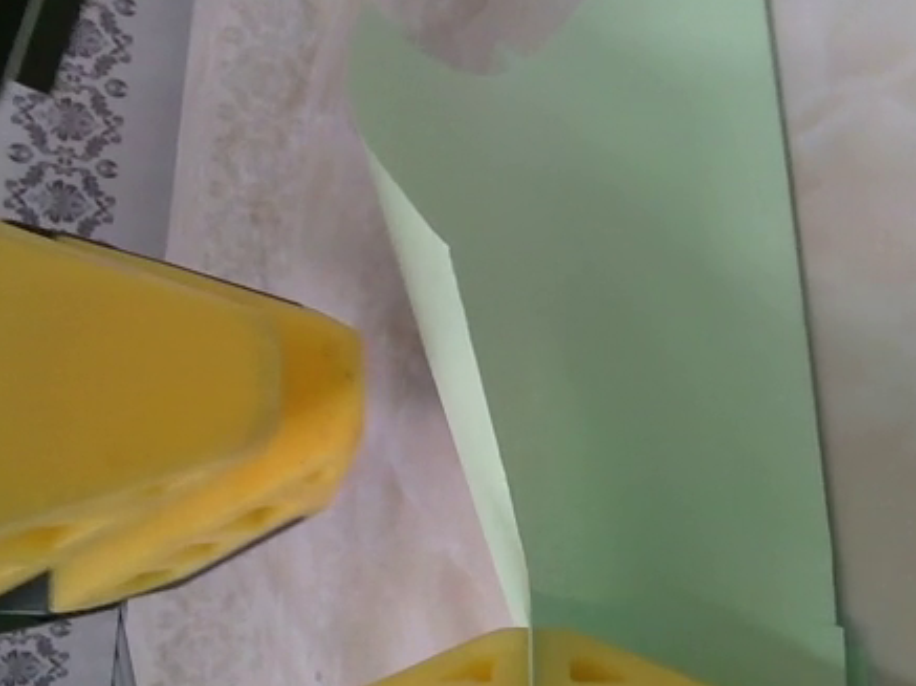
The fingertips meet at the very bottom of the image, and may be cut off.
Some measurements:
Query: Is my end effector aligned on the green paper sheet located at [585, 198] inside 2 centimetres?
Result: no
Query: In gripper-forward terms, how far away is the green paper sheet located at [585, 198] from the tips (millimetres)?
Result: 53
